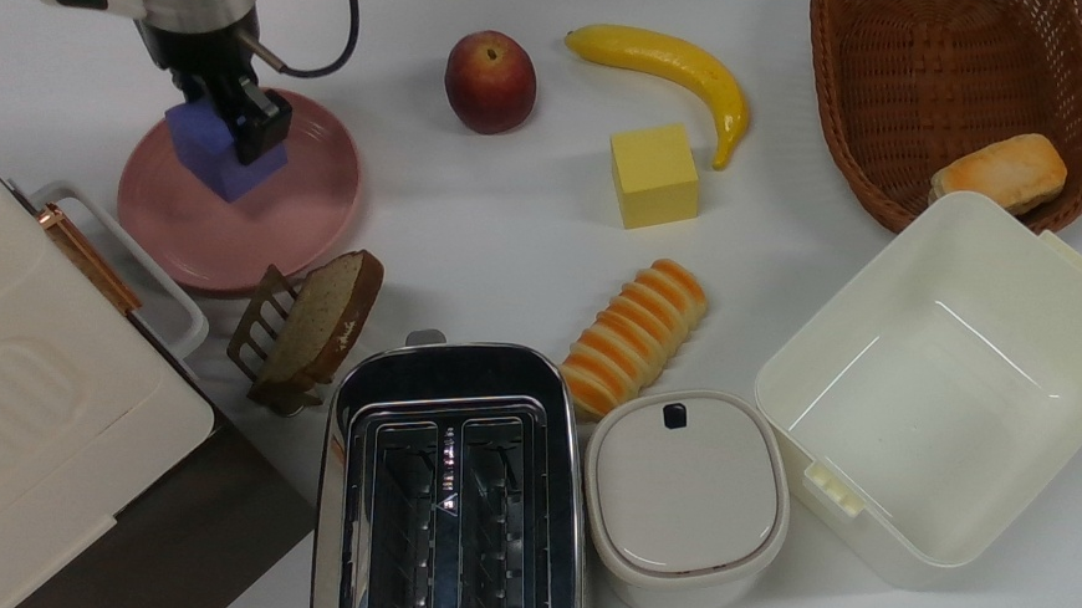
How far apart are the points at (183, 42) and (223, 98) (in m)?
0.083
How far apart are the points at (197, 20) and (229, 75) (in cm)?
7.2
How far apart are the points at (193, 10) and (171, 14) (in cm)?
1.4
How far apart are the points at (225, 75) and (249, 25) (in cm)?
4.1
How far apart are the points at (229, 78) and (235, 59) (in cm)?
2.0
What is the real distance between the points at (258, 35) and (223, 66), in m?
0.035
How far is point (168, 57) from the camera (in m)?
0.735
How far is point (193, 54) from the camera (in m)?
0.727
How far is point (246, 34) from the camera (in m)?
0.742
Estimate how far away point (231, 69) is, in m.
0.756
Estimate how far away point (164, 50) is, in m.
0.729
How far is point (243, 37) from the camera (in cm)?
74.1
